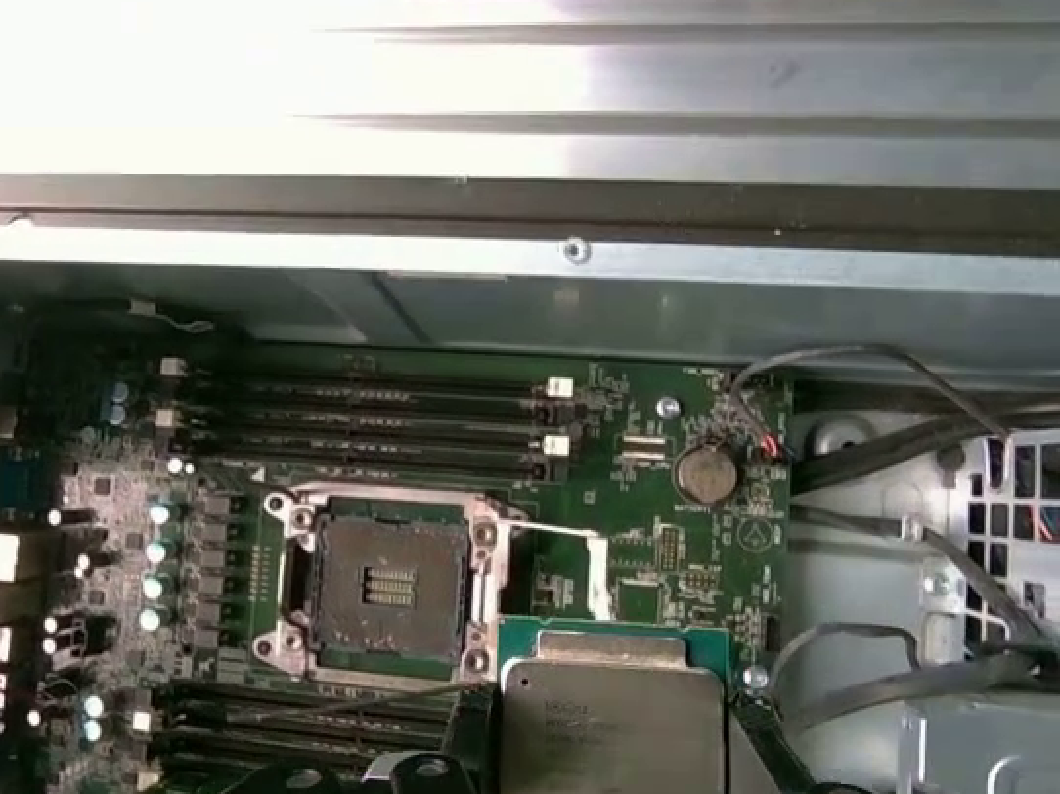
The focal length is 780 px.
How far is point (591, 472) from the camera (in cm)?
28.1
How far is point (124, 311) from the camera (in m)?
0.265
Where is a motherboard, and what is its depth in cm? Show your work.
Position in the image: (298, 530)
Opposite edges: (45, 608), (782, 551)
Span in pixels = sqrt((782 - 45)^2 + (608 - 551)^2) = 739 px
Physical span ≈ 27.9 cm
Distance = focal length * physical span / span in pixels = 780 * 27.9 / 739 = 29.4 cm
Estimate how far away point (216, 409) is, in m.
0.297
